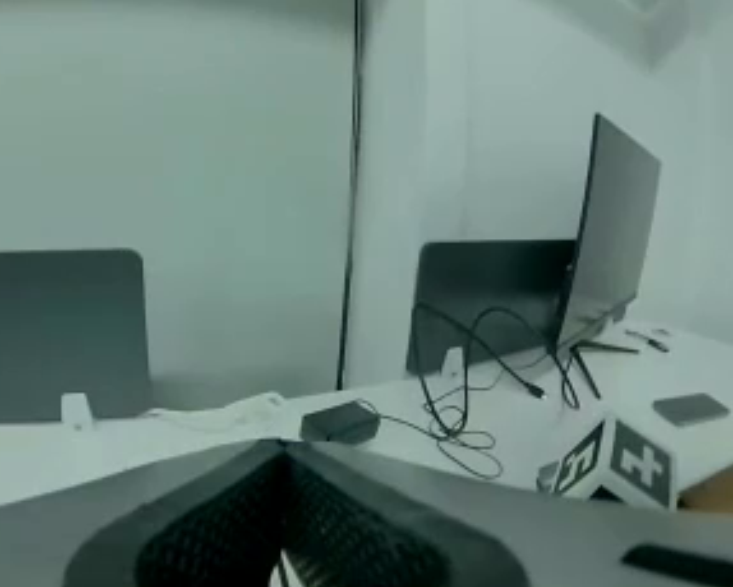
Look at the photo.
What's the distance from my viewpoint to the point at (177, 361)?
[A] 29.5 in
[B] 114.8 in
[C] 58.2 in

A

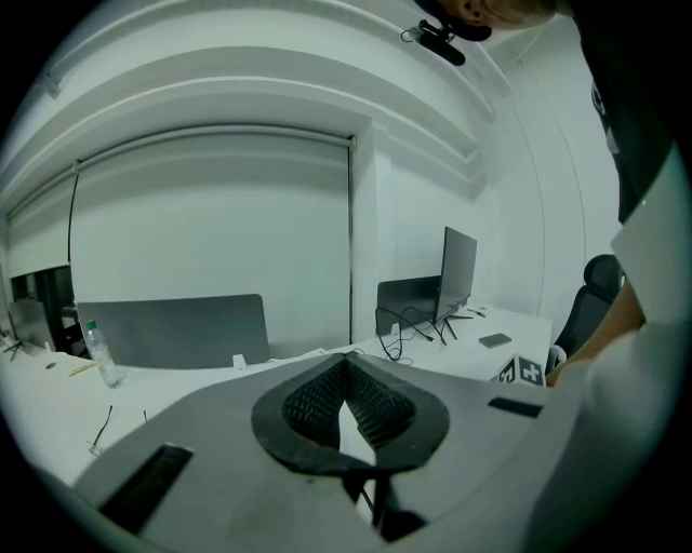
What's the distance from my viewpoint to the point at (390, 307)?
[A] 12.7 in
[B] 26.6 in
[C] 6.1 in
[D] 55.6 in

B

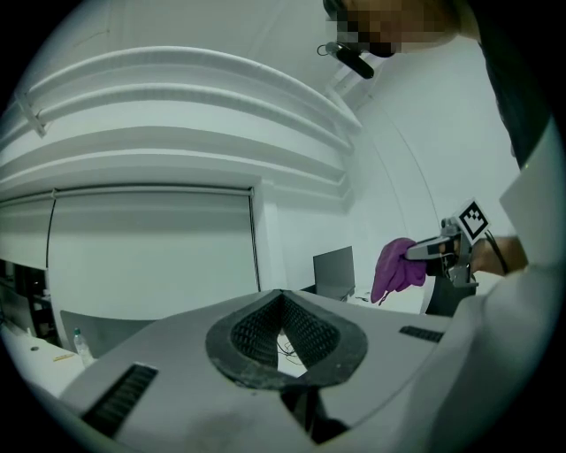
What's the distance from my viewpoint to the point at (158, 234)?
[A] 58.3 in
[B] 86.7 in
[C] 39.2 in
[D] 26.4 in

D

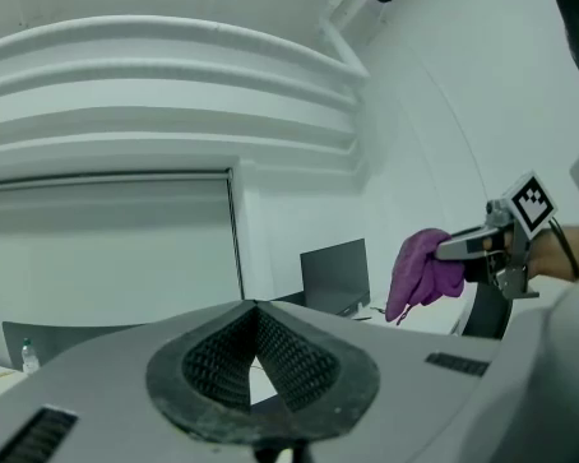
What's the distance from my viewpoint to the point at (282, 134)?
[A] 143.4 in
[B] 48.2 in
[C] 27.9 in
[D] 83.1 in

B

